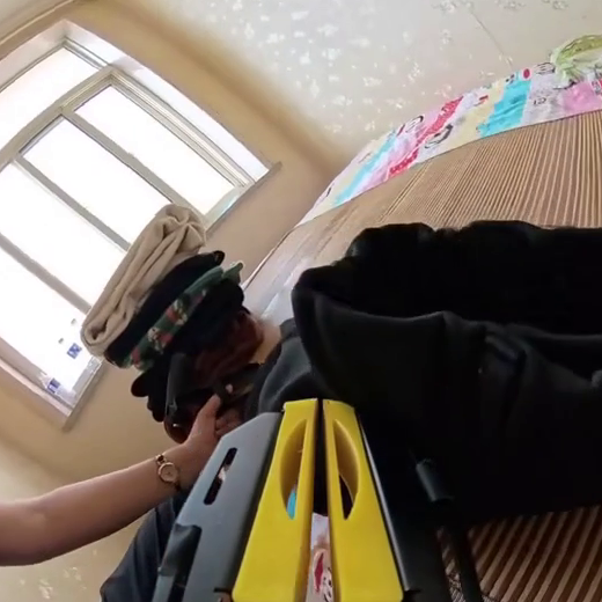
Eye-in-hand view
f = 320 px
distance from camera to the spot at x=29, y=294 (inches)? 61.8 in
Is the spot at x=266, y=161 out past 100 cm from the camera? Yes
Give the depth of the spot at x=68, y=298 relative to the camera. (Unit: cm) 165.6 cm
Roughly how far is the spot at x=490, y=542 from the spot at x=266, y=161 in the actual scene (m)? 2.248 m
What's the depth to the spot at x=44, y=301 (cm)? 160.1 cm
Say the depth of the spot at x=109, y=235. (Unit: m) 1.814 m
